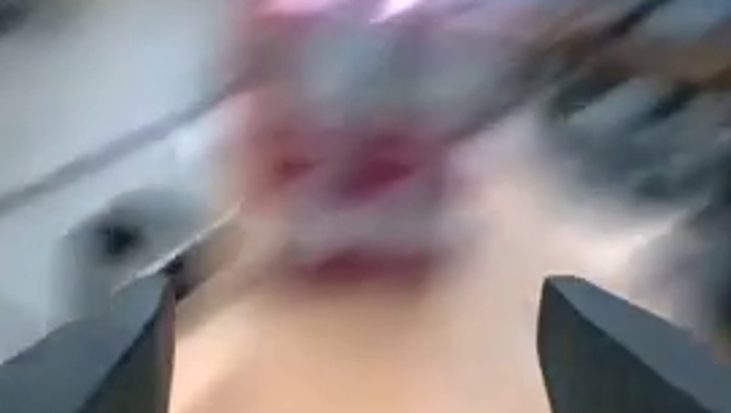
(1) Which sits in front relative to the camera, the surface at (9, 12) or the spot at (352, 79)? Tell me briefly.
Solution: The spot at (352, 79) is closer.
(2) How distant is the surface at (378, 408) from the spot at (352, 79)? Tell me briefly.
Solution: roughly 16.2 cm
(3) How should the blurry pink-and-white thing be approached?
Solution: Steady the camera until it is in focus, then approach slowly and grip it gently, since its shape isn't clear.
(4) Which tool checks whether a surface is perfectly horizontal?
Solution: A spirit level
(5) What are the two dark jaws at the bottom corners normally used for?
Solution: They are used for gripping and holding objects.
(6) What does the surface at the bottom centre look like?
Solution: It is a pale, peach or tan surface, heavily blurred.
